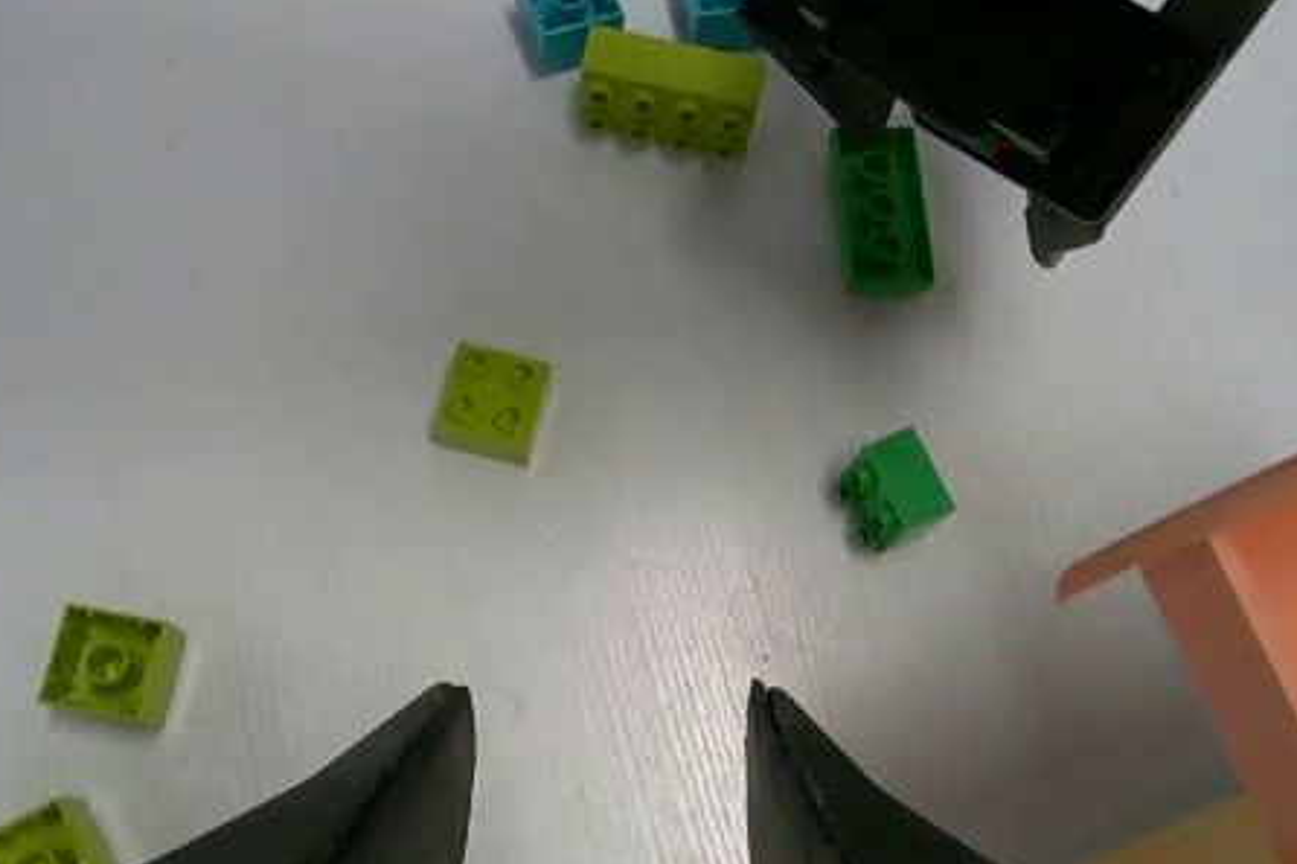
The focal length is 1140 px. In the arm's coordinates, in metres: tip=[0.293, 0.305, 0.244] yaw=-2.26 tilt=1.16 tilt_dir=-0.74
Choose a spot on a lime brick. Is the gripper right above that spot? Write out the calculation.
Lime brick: at (495, 394)
Spot straight below the gripper: (555, 825)
Gap right in the picture ≈ -0.025 m
Gap up in the picture ≈ 0.139 m
Picture right, in the arm's axes = (cos(yaw), sin(yaw)) = (cos(-2.26), sin(-2.26)) = (-0.636, -0.772)
Picture up, in the arm's axes = (-sin(yaw), cos(yaw)) = (0.772, -0.636)
Move = gap right · picture right + gap up · picture up = -0.025 · (-0.636, -0.772) + 0.139 · (0.772, -0.636) = (0.123, -0.069) m
Target = tip + move = (0.293, 0.305) + (0.123, -0.069) = (0.416, 0.236) m
Length of the move = √(0.123² + (-0.069)²) = 0.141 m
Lined up (within 0.02 m)? 0.141 ≥ 0.02, so no
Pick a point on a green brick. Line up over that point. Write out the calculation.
Green brick: at (882, 234)
Spot straight below the gripper: (555, 825)
Gap right in the picture ≈ 0.111 m
Gap up in the picture ≈ 0.209 m
Picture right, in the arm's axes = (cos(yaw), sin(yaw)) = (cos(-2.26), sin(-2.26)) = (-0.636, -0.772)
Picture up, in the arm's axes = (-sin(yaw), cos(yaw)) = (0.772, -0.636)
Move = gap right · picture right + gap up · picture up = 0.111 · (-0.636, -0.772) + 0.209 · (0.772, -0.636) = (0.091, -0.219) m
Target = tip + move = (0.293, 0.305) + (0.091, -0.219) = (0.384, 0.086) m
Length of the move = √(0.091² + (-0.219)²) = 0.237 m
Lined up before the move (within 0.02 m)? 0.237 ≥ 0.02, so no
